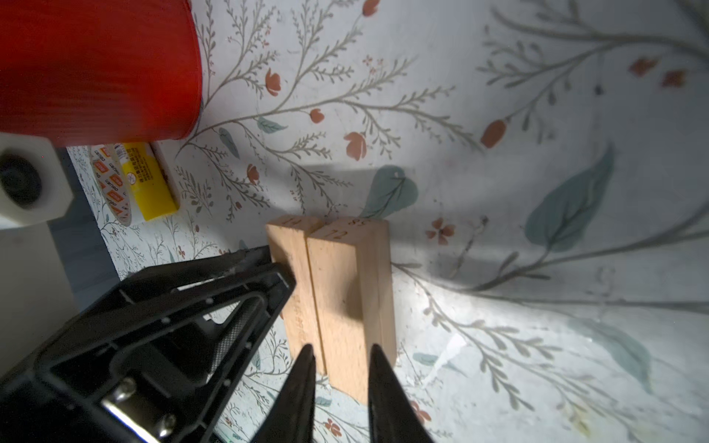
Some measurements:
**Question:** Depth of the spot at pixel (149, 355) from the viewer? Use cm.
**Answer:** 10.0 cm

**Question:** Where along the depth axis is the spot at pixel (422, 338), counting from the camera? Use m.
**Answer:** 0.121 m

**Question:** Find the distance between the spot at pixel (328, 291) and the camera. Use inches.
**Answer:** 4.1 in

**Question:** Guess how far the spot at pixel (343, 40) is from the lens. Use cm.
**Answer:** 10.1 cm

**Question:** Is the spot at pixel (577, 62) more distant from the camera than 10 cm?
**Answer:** No

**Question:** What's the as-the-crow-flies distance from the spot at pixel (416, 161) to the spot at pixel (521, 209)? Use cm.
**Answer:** 3.9 cm

